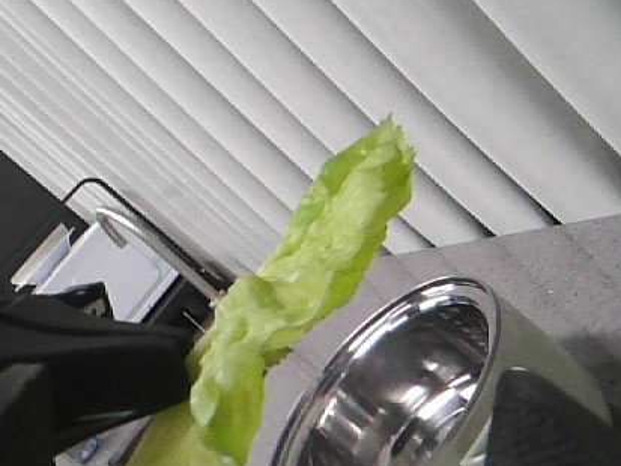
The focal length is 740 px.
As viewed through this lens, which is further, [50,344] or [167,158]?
[167,158]

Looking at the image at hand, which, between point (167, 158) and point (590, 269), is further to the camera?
point (167, 158)

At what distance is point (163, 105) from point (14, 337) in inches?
39.67

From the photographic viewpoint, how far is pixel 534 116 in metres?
0.737

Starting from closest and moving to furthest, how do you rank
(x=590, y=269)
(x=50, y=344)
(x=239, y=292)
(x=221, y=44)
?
(x=239, y=292), (x=50, y=344), (x=590, y=269), (x=221, y=44)

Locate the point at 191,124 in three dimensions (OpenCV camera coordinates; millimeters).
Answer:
(-196, -180, 1219)

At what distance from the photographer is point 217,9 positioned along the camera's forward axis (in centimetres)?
90.5

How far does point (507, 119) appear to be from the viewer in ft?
2.488

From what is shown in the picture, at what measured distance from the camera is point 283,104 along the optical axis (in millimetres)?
1008

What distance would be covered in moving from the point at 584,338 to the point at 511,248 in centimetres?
24.6

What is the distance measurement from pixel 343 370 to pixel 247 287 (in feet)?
1.495

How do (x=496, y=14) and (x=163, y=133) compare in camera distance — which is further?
(x=163, y=133)

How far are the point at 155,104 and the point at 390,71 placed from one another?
0.521 meters

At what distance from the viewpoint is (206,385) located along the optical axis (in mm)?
205

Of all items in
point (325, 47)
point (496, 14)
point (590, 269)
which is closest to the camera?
point (496, 14)

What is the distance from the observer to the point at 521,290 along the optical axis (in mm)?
826

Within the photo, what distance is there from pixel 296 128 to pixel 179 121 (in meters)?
0.278

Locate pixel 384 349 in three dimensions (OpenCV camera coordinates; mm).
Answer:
(63, 101, 646)

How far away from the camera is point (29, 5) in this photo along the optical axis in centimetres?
119.6

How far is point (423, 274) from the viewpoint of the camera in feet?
3.494

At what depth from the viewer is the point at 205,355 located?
0.217 m

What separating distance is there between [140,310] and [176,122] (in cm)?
65.0

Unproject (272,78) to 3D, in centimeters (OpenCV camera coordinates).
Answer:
(-4.9, -19.8, 95.4)
